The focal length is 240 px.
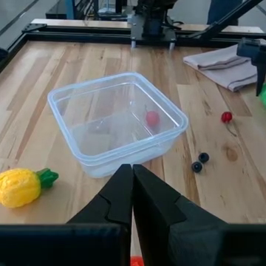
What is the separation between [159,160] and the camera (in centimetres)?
37.2

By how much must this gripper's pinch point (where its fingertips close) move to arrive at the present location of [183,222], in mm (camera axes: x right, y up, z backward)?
(11, -2, 51)

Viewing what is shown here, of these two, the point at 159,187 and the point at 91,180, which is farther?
the point at 91,180

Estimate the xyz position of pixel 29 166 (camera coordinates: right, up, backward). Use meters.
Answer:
(-0.156, -0.050, -0.346)

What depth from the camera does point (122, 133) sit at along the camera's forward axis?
412mm

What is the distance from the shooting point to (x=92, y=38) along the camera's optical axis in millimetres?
685

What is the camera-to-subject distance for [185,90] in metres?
0.52

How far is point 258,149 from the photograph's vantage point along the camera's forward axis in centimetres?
40.3

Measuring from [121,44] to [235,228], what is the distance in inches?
27.60

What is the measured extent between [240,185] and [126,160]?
165mm

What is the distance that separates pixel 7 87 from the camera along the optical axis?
0.50 meters

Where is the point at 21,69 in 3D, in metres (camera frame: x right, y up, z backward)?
(-0.267, 0.152, -0.555)

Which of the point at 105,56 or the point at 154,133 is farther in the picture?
the point at 105,56

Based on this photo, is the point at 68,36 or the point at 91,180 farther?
the point at 68,36

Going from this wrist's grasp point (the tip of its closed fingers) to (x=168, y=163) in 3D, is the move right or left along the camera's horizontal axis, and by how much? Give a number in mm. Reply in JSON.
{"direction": "right", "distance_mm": 52}

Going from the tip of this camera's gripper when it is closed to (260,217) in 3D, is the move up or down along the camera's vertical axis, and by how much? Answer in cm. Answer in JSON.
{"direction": "down", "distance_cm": 8.7}

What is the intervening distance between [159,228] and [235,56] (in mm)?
607

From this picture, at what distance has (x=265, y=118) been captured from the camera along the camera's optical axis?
1.520ft

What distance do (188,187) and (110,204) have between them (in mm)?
291

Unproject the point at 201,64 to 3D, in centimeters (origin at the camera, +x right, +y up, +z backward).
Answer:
(16.0, 16.0, -57.4)

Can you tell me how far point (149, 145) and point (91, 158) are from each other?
0.07 meters

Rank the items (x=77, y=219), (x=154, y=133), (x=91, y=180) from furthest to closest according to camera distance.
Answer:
1. (x=154, y=133)
2. (x=91, y=180)
3. (x=77, y=219)

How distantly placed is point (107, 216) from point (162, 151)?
300 mm

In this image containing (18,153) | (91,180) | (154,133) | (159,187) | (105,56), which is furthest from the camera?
(105,56)

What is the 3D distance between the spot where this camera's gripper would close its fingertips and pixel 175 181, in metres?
0.25

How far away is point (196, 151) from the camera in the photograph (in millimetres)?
390

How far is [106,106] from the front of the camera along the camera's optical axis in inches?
18.31
